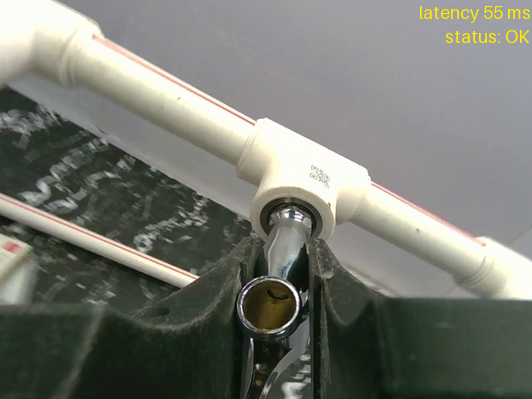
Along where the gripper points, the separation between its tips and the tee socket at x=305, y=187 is 1.8 cm.
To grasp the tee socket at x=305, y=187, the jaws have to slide right.
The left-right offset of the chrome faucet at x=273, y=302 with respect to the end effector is 0.1 cm left.
